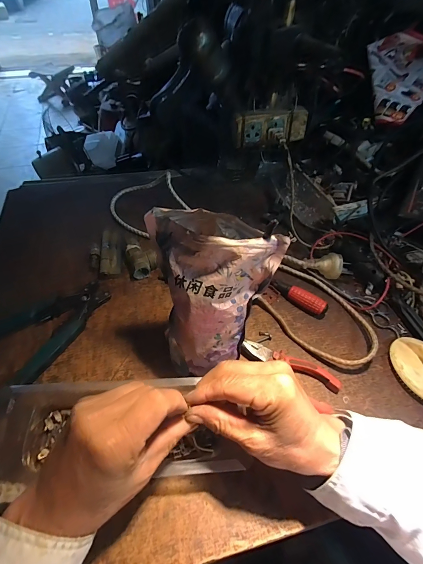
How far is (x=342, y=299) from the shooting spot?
44.5 cm

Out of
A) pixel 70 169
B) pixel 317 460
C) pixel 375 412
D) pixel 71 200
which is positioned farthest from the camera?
pixel 70 169

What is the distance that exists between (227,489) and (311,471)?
0.318 feet

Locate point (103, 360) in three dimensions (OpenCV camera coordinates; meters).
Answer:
(-0.134, 0.097, 0.364)

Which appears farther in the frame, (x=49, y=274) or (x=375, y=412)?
(x=49, y=274)

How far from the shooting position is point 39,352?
36.2cm

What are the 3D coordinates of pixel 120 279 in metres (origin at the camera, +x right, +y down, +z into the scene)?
(-0.137, -0.003, 0.444)

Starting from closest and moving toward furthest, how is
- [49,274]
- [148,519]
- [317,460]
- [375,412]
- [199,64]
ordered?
[317,460]
[148,519]
[375,412]
[49,274]
[199,64]

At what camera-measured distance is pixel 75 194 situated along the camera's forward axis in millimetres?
577

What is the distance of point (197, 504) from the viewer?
0.928 feet

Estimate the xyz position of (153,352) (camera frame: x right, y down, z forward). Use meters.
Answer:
(-0.075, 0.090, 0.377)

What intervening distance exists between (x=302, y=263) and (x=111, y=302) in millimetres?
295

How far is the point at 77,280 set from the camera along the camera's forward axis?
43.3 centimetres

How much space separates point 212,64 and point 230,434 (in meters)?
0.520

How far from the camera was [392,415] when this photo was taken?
0.350 m

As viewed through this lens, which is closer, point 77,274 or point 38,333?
point 38,333

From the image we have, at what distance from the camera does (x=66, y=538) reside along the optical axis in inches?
7.88

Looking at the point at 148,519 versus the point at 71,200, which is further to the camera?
the point at 71,200

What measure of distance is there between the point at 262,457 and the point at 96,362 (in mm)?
223

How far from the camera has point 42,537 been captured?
195 millimetres

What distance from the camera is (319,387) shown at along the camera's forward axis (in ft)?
1.193

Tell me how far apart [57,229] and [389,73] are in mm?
694

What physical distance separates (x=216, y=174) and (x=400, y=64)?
450 millimetres
